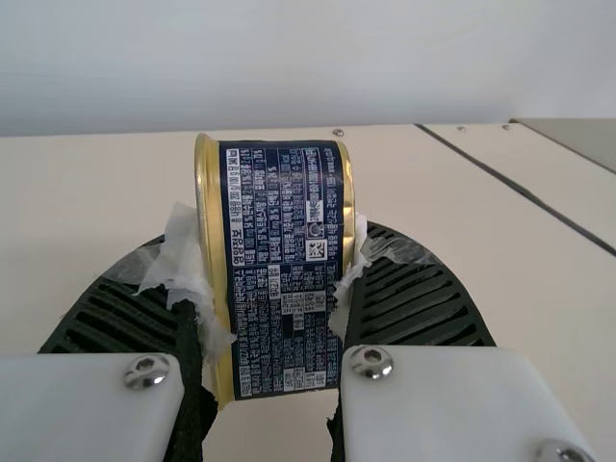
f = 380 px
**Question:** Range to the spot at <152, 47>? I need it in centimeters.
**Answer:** 33.7 cm

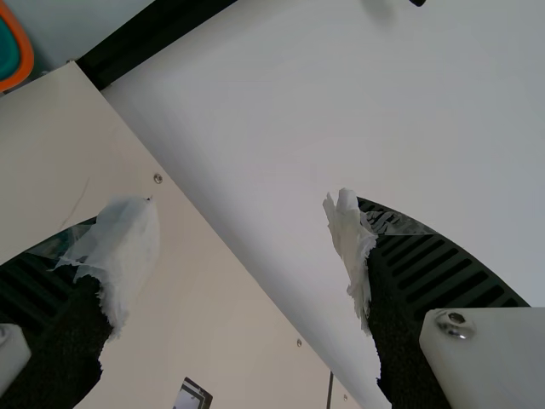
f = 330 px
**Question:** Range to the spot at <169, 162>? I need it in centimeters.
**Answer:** 50.9 cm

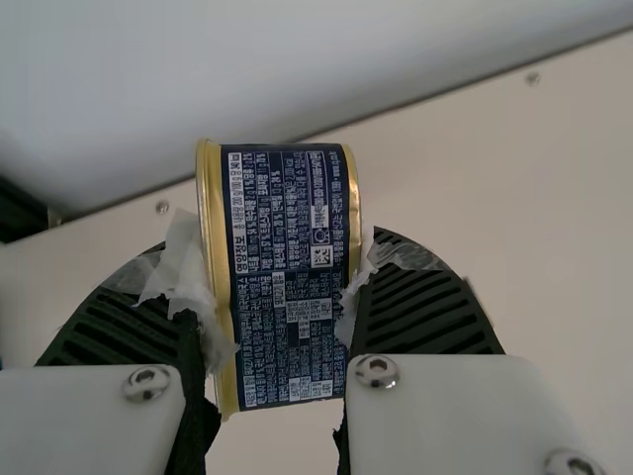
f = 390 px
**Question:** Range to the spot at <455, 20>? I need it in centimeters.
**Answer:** 38.3 cm

